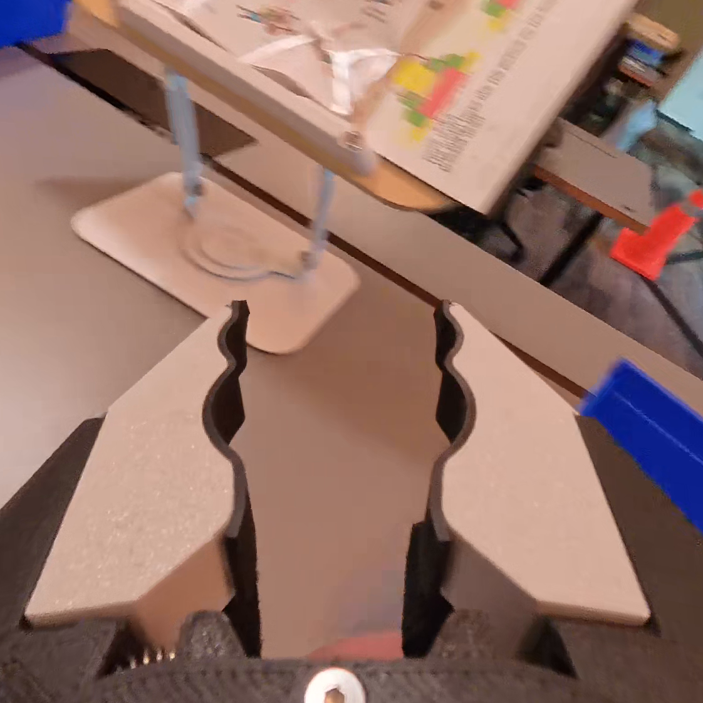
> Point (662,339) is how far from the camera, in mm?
2603 mm
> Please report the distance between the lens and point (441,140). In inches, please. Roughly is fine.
13 in
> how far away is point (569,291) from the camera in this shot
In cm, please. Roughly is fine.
261 cm
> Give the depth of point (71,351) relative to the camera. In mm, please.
344 mm
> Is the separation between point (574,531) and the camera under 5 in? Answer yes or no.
Yes
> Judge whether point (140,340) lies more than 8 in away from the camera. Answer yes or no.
Yes
